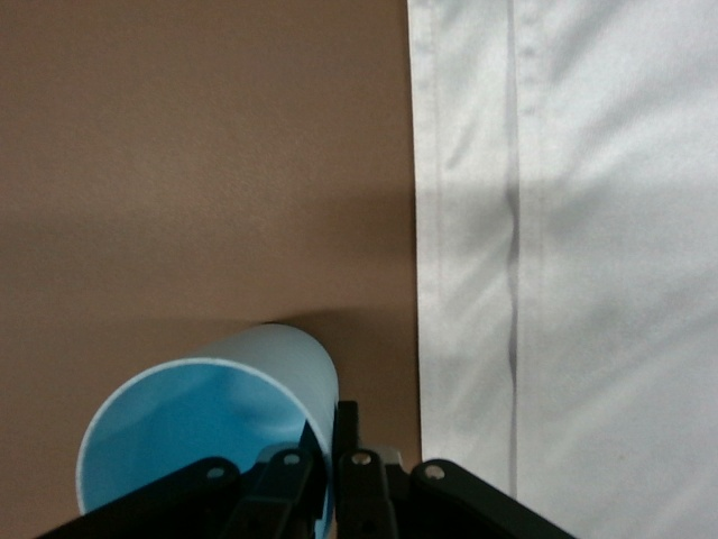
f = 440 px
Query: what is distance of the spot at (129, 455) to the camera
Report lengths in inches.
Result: Approximately 5.8in
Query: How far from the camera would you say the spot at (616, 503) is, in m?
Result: Approximately 0.208m
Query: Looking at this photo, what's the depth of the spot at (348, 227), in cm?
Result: Approximately 19.1cm
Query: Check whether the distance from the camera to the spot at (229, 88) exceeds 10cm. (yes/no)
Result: Yes
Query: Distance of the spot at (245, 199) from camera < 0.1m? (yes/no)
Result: No
